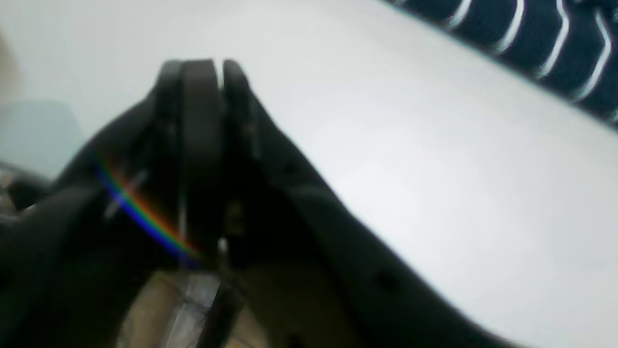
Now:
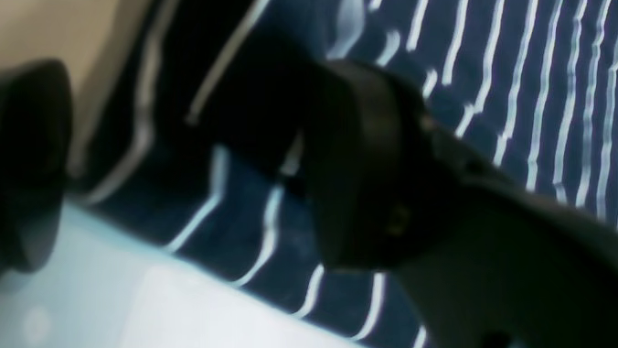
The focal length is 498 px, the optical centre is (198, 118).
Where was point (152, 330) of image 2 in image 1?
[268, 15]
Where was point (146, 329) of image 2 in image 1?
[264, 14]
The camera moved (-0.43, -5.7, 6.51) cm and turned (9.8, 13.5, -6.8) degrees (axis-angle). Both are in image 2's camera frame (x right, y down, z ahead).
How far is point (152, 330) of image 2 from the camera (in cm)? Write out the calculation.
Same point in image 1: (268, 15)
Lens distortion: small
Without the rotation = (268, 15) rotated by (-9.8, -13.5, 6.8) degrees = (156, 104)
Parallax in y = 104 - 330 = -226 px
Pixels from centre = 104 - 118 = -14 px
Depth = (focal length * move down - pixels from centre * move ahead) / parallax = (498 * (-5.7) - (-14) * 6.51) / (-226) = (-2838.6 - (-91.14)) / (-226) = -2747.46 / (-226) = 12.2 cm
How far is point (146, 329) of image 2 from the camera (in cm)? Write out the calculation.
Same point in image 1: (264, 14)
Lens distortion: small
Without the rotation = (264, 14) rotated by (-9.8, -13.5, 6.8) degrees = (153, 103)
Parallax in y = 103 - 329 = -226 px
Pixels from centre = 103 - 118 = -15 px
Depth = (focal length * move down - pixels from centre * move ahead) / parallax = (498 * (-5.7) - (-15) * 6.51) / (-226) = (-2838.6 - (-97.65)) / (-226) = -2740.95 / (-226) = 12.1 cm
